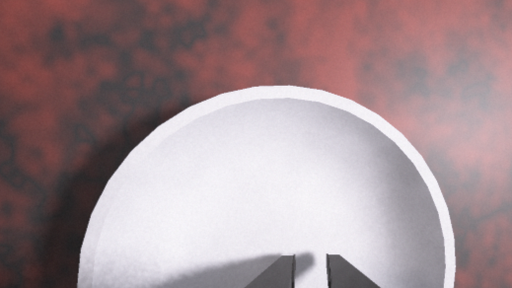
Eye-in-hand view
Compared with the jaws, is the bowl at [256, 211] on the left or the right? left
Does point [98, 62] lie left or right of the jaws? left
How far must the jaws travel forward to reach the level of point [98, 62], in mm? 10 millimeters
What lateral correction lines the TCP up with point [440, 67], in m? 0.043 meters right
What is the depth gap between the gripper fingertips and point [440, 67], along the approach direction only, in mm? 32 millimeters
